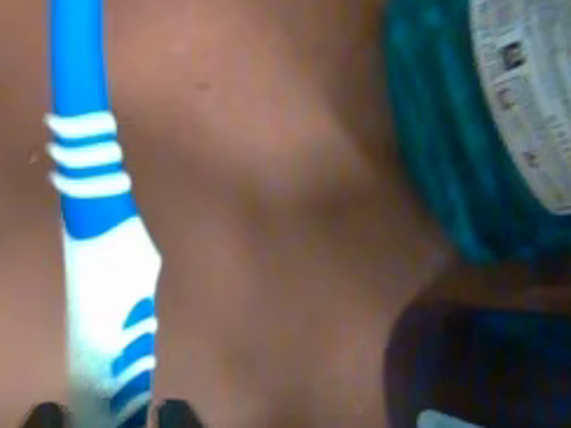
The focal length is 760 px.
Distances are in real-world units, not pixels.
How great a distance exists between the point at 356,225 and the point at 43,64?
0.313 ft

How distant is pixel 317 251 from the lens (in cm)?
21.2

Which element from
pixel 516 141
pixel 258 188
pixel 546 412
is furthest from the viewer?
pixel 258 188

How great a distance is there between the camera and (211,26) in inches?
8.17

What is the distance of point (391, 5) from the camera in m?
0.226

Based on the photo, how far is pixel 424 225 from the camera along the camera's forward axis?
0.226 m

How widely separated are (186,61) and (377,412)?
106mm

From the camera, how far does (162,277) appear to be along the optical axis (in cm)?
19.4

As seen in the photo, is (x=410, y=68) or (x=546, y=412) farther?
(x=410, y=68)

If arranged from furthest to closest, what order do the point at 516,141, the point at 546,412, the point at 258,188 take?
the point at 258,188 > the point at 516,141 > the point at 546,412

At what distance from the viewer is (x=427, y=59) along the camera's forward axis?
20.8 cm

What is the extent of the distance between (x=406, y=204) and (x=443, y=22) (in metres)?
0.051

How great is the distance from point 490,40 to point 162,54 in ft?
0.262

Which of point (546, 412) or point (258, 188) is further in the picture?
point (258, 188)

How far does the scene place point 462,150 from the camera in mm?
203

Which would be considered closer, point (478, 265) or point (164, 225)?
point (164, 225)

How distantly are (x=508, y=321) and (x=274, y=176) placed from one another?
0.217ft

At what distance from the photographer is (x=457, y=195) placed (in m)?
0.211

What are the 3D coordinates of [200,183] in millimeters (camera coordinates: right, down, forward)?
(-23, -8, 201)

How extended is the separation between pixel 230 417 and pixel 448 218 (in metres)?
0.079

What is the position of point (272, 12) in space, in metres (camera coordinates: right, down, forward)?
(-0.004, -0.057, 0.215)

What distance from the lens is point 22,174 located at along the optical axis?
182 mm

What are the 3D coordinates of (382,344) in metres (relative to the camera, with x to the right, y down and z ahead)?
(0.025, 0.035, 0.216)
